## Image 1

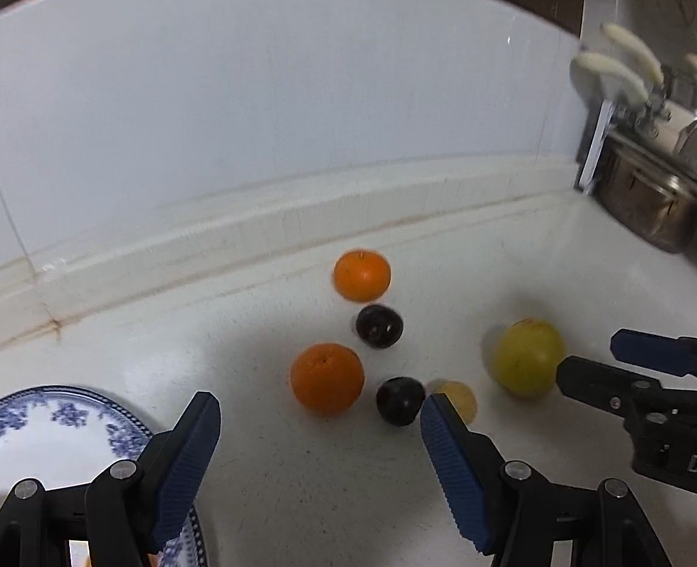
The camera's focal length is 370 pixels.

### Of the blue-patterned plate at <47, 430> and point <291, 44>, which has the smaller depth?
blue-patterned plate at <47, 430>

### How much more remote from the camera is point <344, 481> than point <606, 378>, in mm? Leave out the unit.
52

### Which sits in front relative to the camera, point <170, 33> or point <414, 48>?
point <170, 33>

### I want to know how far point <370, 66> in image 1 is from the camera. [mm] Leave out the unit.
260

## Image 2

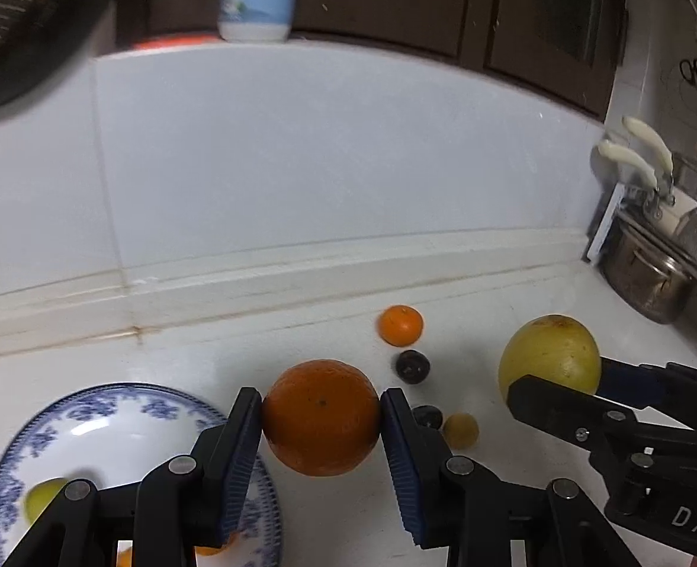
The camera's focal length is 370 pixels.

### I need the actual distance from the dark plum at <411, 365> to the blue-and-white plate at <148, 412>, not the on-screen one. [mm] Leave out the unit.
214

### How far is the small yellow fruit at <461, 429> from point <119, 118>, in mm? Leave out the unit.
346

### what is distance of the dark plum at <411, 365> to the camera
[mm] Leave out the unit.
296

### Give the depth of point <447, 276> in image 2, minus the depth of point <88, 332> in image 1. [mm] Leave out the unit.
218

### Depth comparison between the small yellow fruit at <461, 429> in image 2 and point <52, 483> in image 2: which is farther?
small yellow fruit at <461, 429> in image 2

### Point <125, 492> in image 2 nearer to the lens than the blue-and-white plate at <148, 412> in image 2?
Yes.

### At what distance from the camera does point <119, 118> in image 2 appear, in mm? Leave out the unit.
211

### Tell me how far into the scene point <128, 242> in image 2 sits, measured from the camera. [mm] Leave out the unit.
270

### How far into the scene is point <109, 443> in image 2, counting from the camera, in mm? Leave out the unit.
205

